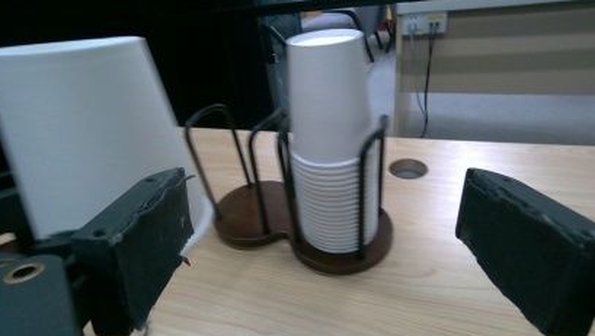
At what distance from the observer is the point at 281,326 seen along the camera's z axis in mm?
255

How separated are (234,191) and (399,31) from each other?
123.5 cm

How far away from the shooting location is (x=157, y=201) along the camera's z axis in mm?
74

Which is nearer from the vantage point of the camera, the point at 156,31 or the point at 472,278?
the point at 472,278

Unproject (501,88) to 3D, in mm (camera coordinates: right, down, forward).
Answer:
(858, -337, 1320)

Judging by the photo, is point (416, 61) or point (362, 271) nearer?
point (362, 271)

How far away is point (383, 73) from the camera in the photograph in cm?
272.6

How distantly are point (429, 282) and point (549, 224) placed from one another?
23.4 centimetres

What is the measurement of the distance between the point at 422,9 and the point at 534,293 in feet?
4.765

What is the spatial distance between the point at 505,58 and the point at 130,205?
154.0 cm

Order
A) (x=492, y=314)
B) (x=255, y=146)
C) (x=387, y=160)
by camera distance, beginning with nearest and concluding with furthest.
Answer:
(x=492, y=314)
(x=387, y=160)
(x=255, y=146)

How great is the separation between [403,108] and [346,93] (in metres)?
1.411

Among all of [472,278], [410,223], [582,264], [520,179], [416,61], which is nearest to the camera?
[582,264]

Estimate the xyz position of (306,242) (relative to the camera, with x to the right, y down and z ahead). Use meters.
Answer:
(0.009, 0.073, 0.312)

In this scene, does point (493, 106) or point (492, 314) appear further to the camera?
point (493, 106)

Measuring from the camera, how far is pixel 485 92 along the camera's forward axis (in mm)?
1353

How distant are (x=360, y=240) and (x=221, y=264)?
142mm

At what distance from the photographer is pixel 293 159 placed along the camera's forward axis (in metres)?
0.266

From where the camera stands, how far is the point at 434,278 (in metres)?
0.273

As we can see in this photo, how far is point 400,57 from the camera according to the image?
139.8cm

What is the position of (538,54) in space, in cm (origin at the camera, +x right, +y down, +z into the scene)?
(93.2, -43.8, 120.6)

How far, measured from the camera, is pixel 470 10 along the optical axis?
4.015 ft

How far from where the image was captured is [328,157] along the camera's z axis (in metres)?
0.244
